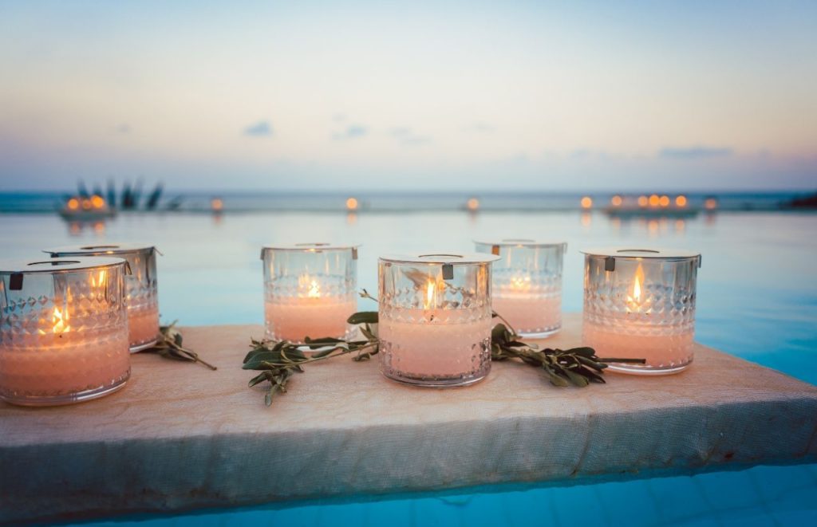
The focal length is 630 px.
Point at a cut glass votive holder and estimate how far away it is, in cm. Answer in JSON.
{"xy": [435, 317], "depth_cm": 44.4}
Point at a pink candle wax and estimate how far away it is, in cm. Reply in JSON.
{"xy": [436, 342], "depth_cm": 44.3}
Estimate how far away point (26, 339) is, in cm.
41.2
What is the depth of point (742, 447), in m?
0.436
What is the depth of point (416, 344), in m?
0.448
